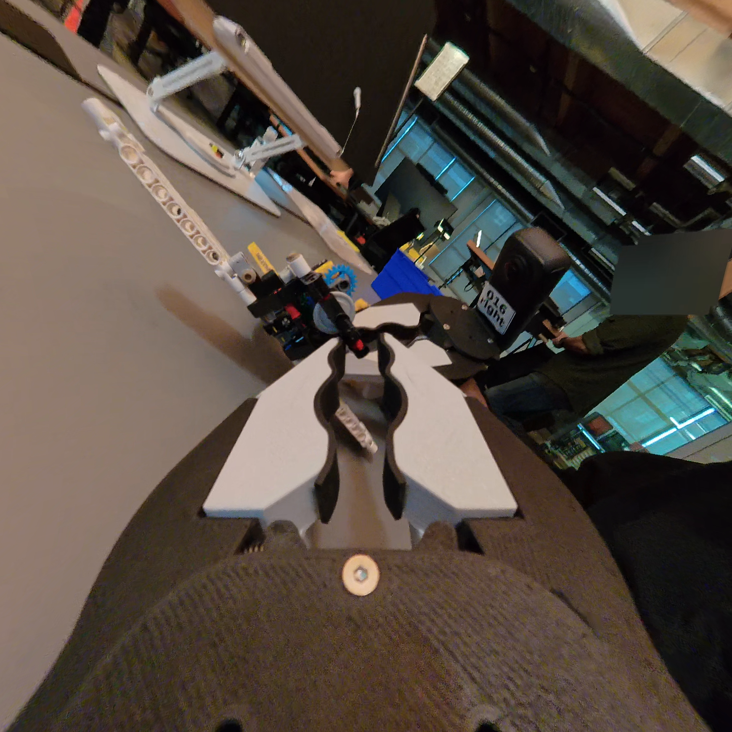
Question: Does point (14,660) lie farther from the camera than point (672,100)? True or false?
Answer: false

Question: Does point (156,329) lie farther from the camera than point (198,97)? True or false?
Answer: false

Question: Does point (93,526) lie farther from the camera than point (117,392)? True or false?
Answer: false

Question: Can you tell how far point (149,183) is from the camera?
Answer: 147 mm

Question: Estimate the real-world distance between point (672,100) and point (14,660).
Answer: 3387 mm

Question: I'm wondering how far point (198,97) is from point (156,329).
Answer: 5623 mm

